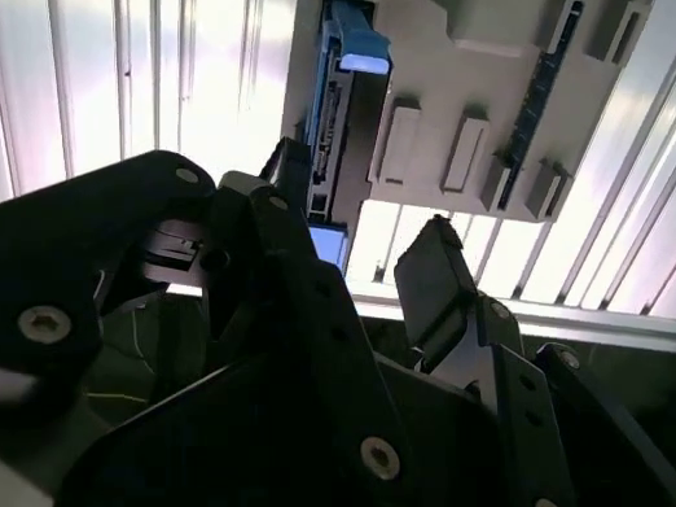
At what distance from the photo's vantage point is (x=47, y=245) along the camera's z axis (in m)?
0.072

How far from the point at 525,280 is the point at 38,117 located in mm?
389

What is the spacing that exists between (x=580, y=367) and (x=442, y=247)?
45 millimetres

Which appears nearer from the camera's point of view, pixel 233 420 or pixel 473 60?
pixel 233 420

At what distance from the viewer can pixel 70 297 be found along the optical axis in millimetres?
67

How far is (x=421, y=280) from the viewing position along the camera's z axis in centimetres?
14.2

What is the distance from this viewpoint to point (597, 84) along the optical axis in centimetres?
33.5

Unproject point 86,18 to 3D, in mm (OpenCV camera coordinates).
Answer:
(-156, -146, 309)

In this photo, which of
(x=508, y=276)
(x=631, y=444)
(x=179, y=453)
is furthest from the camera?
(x=508, y=276)

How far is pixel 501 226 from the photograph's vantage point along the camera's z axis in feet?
1.315

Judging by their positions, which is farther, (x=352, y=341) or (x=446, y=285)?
(x=446, y=285)

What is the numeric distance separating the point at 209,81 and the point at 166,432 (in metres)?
0.308

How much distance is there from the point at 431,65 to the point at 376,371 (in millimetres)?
285

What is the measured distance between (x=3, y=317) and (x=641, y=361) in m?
0.566

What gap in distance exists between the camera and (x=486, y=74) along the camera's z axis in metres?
0.327

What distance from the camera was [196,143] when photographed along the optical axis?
356mm

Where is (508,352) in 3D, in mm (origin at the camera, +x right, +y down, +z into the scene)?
(33, 19, 101)

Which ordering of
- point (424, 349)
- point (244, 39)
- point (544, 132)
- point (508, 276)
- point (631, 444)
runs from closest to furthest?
point (631, 444) < point (424, 349) < point (244, 39) < point (544, 132) < point (508, 276)

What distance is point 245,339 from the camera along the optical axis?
0.308 ft

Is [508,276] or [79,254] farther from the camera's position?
[508,276]

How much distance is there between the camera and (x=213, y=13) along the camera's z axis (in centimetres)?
31.0

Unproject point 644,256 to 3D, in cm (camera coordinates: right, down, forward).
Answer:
(25.0, 0.2, 42.0)

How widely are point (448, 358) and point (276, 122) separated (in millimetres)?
265
